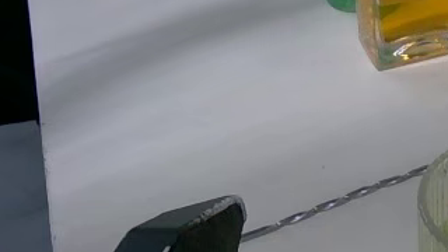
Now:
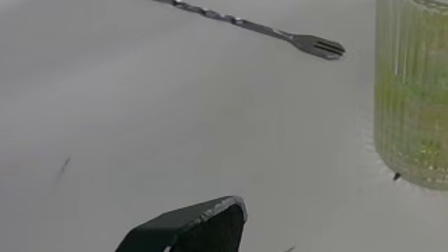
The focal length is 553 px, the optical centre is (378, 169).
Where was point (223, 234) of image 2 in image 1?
on the gripper
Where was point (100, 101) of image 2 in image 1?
hidden
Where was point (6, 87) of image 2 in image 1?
[110, 223]
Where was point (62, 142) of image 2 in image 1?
out of view
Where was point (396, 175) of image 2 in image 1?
out of view
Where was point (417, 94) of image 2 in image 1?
out of view
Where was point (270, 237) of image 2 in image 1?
out of view
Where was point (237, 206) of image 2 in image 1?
on the gripper
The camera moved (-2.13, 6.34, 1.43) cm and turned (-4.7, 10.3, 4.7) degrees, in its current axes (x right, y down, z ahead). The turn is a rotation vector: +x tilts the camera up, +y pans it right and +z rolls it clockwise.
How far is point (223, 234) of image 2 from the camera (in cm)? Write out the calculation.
Match in image 1: it moves with the camera, so can't triangulate
Depth ≈ 9.2 cm
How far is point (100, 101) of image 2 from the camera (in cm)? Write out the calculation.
Match in image 1: hidden, so can't triangulate
Depth ≈ 27.2 cm
